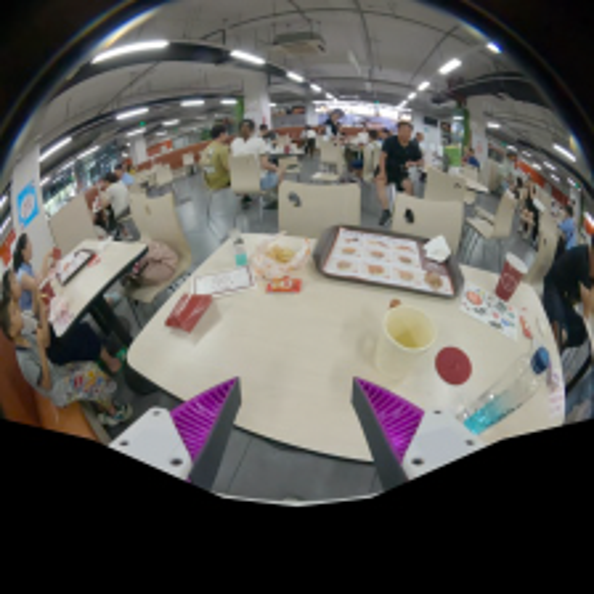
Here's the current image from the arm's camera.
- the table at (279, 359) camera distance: 16.4 inches.
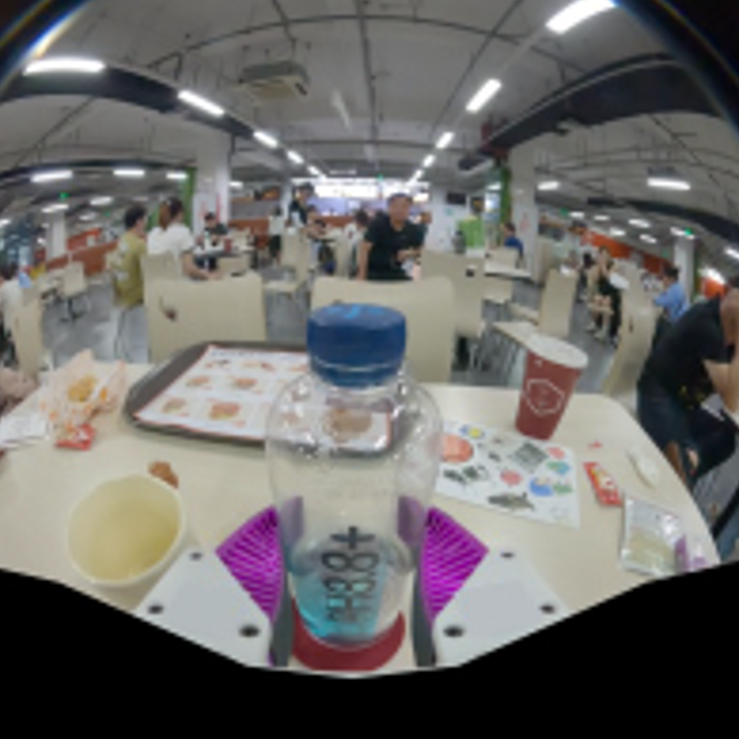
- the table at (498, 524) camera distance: 11.2 inches.
